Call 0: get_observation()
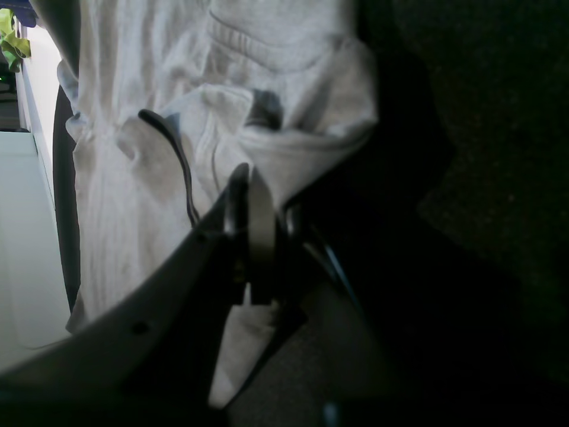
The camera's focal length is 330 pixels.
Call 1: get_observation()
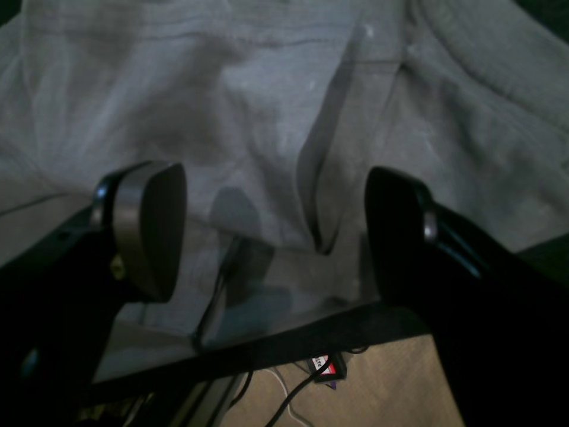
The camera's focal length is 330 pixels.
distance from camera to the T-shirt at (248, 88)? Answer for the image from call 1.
0.150 m
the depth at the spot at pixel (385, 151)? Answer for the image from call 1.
0.153 m
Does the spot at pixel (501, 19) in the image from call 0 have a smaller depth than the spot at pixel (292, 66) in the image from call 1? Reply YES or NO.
YES
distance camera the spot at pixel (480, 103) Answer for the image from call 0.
0.075 m
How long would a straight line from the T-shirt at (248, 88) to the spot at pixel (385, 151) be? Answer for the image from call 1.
0.070 m
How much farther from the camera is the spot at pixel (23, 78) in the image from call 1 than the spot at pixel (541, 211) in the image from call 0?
0.099 m
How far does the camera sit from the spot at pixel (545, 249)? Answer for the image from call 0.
0.070 m
